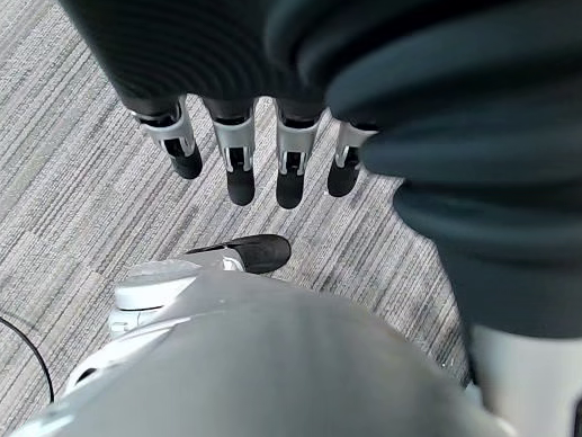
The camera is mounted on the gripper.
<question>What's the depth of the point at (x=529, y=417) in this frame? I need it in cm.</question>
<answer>About 6.9 cm</answer>
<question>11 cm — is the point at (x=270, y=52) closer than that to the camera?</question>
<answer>Yes</answer>
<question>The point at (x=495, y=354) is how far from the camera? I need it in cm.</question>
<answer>About 6.7 cm</answer>
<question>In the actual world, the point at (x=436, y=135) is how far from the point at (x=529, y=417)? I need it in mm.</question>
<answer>About 60 mm</answer>
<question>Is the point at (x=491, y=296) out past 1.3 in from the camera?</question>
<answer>Yes</answer>
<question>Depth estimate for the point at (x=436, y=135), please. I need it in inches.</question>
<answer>About 2.1 in</answer>
